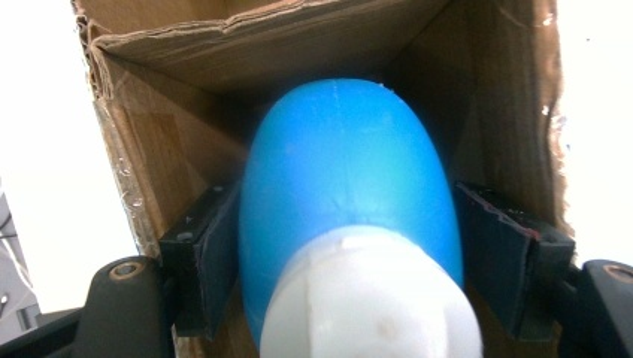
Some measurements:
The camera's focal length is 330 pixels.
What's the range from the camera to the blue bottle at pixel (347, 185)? 7.4 cm
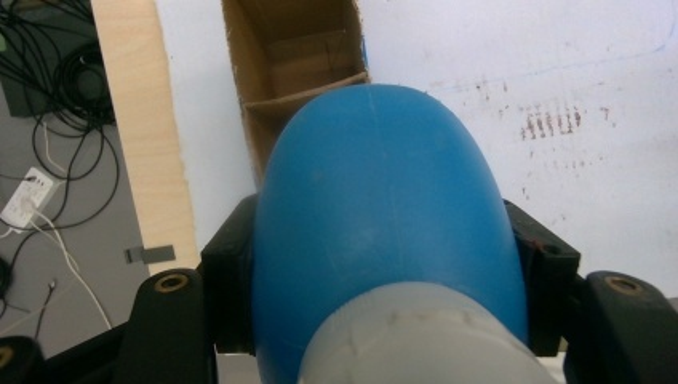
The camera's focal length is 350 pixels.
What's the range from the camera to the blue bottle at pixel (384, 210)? 7.1 cm
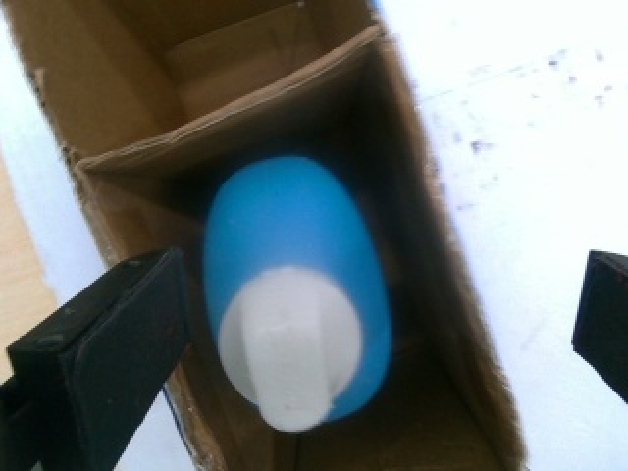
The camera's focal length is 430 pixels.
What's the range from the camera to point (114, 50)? 19.8 cm
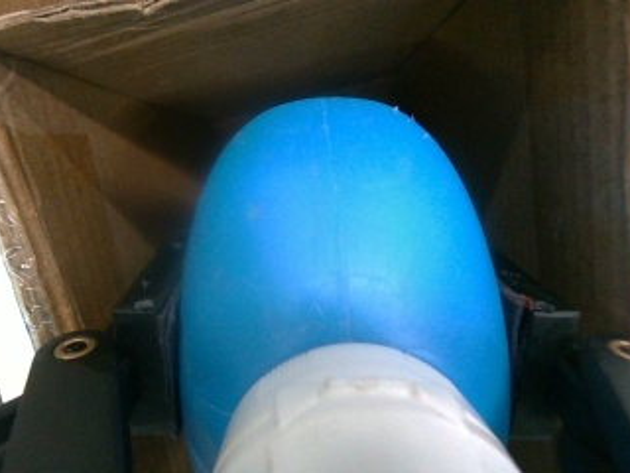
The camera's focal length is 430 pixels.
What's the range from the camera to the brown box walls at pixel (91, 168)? 9.3 cm
